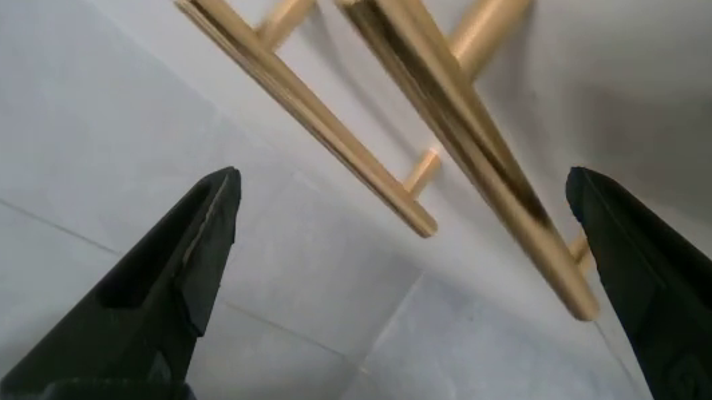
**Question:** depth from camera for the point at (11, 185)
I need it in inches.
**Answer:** 17.1

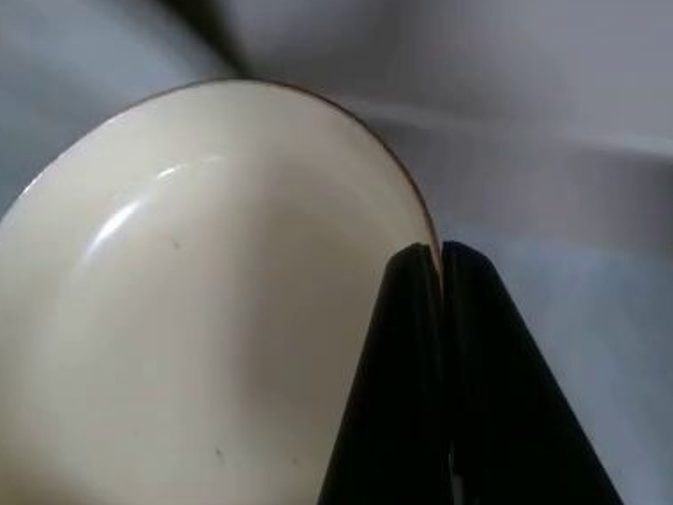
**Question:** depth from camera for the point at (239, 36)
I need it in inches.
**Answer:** 16.2

